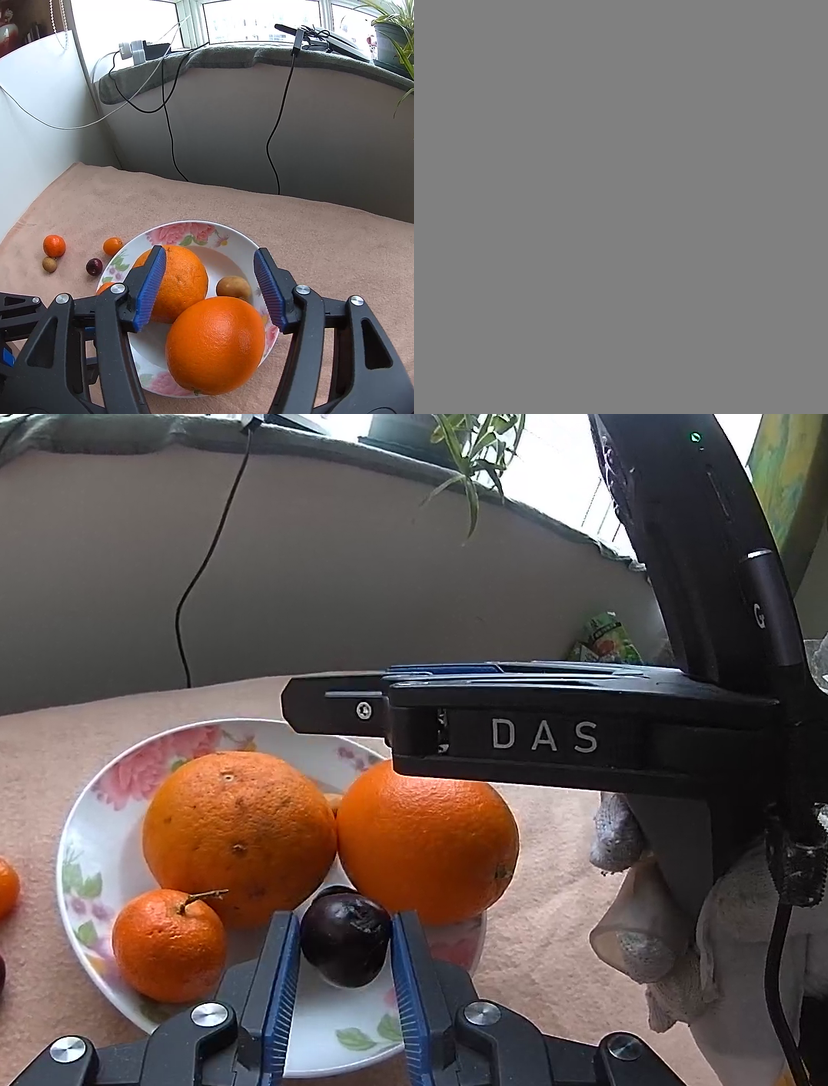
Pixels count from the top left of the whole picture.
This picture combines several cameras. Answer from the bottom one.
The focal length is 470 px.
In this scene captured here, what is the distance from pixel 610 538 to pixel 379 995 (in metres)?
2.182

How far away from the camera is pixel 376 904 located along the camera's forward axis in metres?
0.115

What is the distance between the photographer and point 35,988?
0.375 ft

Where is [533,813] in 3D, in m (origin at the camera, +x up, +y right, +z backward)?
(-0.042, 0.082, -0.315)

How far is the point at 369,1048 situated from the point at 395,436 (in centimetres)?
58.6

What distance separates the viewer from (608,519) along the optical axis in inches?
70.67

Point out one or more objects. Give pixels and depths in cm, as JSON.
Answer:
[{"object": "dark plum", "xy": [345, 938], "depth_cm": 10.5}, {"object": "small mandarin", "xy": [169, 946], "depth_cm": 11.0}, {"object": "floral plate", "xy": [101, 823], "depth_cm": 15.9}]

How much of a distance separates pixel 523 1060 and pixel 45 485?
0.432 meters

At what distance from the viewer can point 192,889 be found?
137 mm

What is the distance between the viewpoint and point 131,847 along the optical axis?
0.542 feet

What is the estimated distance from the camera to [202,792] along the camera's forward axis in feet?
0.486

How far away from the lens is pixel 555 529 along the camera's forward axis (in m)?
0.617

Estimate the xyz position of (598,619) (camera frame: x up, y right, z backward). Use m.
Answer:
(0.246, 0.345, -0.810)

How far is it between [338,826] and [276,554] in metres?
0.336

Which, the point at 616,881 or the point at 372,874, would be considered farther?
the point at 616,881

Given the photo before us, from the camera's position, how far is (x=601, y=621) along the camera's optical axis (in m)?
0.807

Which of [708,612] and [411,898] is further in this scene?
[411,898]

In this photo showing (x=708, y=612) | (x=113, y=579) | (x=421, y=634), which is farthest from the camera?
(x=421, y=634)
